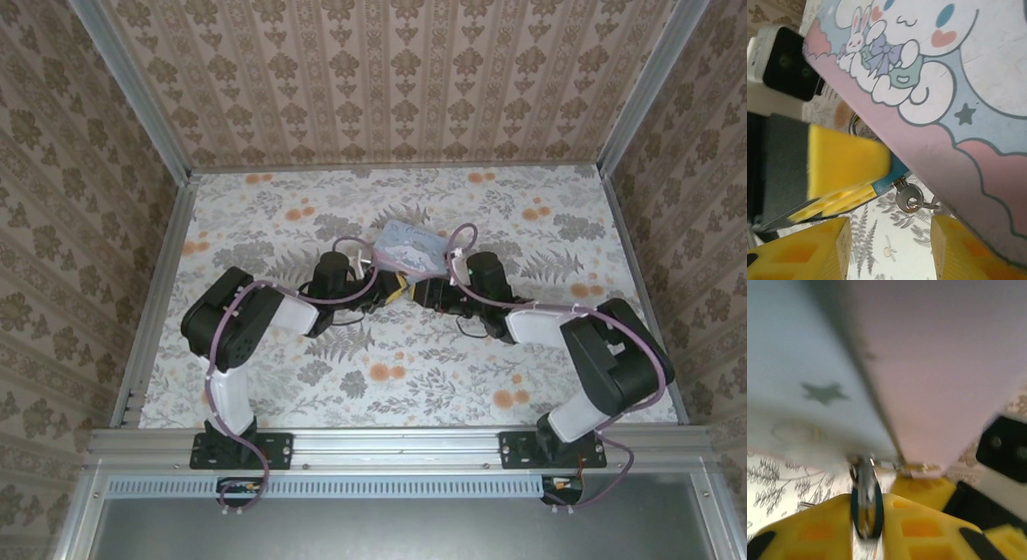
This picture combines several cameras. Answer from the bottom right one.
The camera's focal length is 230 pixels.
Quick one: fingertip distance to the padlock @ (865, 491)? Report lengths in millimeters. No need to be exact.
around 20 millimeters
